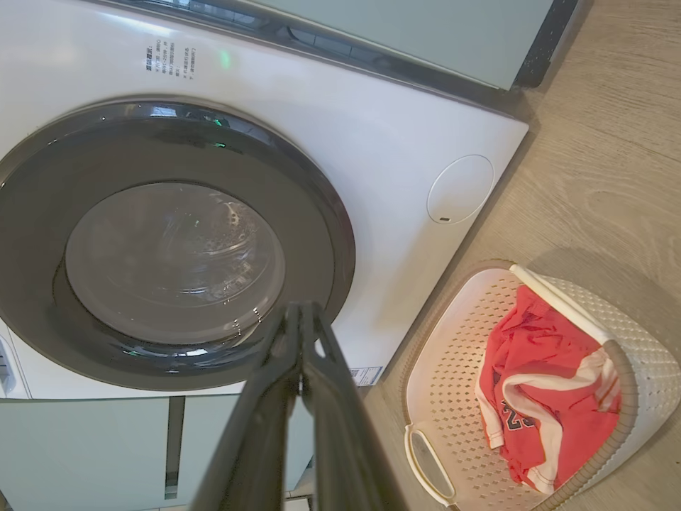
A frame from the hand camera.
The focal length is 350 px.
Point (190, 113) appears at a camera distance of 340mm.
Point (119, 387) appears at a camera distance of 584mm.
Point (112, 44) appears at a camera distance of 322mm.
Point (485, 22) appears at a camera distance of 437mm.
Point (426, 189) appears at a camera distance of 530mm.
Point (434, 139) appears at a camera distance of 490mm.
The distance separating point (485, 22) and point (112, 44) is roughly 426mm.
